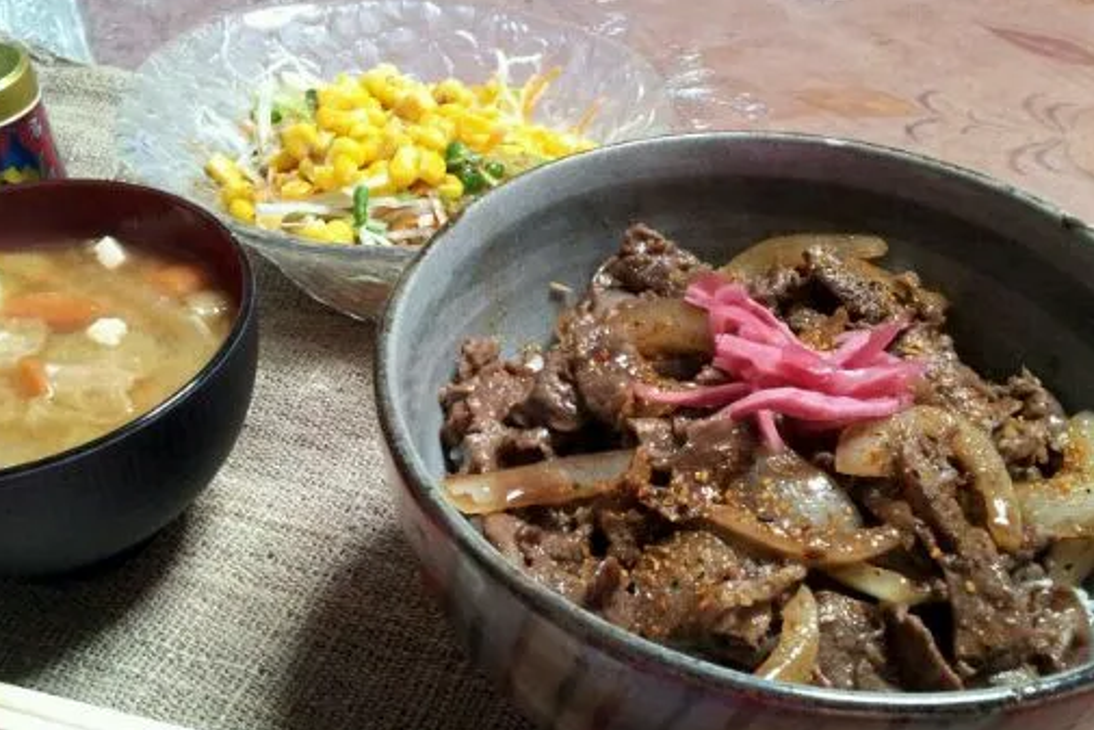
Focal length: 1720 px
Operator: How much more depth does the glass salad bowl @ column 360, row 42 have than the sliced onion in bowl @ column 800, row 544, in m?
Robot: by 0.244 metres
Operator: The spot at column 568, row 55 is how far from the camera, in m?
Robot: 0.585 metres from the camera.
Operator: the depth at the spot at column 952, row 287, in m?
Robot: Depth: 0.418 metres.
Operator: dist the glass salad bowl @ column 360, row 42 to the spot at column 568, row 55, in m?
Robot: Roughly 0.075 metres in a straight line.
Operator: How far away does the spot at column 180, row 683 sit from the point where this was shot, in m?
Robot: Roughly 0.401 metres from the viewpoint.
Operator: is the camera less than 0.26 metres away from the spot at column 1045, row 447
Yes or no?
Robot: No
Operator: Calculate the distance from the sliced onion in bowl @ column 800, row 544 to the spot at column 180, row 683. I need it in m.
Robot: Best guess: 0.148 metres.
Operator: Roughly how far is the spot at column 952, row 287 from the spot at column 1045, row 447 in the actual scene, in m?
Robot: About 0.052 metres.
